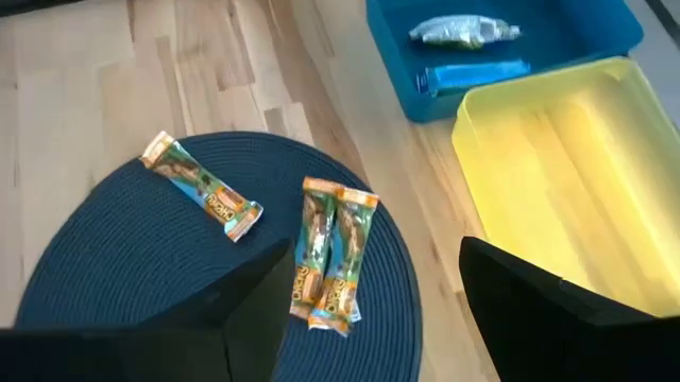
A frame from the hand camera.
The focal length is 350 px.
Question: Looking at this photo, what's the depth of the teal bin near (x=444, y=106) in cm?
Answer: Approx. 35.9 centimetres

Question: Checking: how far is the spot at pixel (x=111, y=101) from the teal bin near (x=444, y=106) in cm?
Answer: Approx. 37.5 centimetres

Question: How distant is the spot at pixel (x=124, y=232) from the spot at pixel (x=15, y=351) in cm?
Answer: Approx. 36.3 centimetres

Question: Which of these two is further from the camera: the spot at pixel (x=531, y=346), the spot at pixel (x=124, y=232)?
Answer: The spot at pixel (x=124, y=232)

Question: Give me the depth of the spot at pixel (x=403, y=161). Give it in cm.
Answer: Approx. 37.5 centimetres

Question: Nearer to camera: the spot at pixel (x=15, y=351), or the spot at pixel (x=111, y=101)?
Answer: The spot at pixel (x=15, y=351)

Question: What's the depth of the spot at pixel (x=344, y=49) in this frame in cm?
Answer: Approx. 41.8 centimetres

